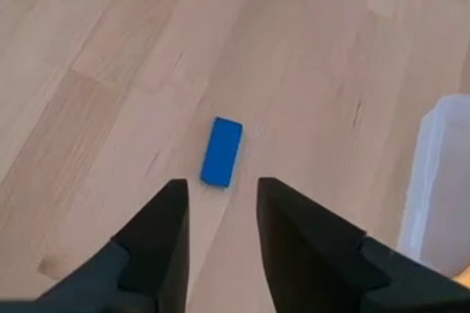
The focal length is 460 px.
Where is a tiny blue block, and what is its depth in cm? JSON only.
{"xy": [221, 150], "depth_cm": 32.1}
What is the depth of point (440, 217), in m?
0.33
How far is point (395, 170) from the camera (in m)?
0.34
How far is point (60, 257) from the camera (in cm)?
28.7
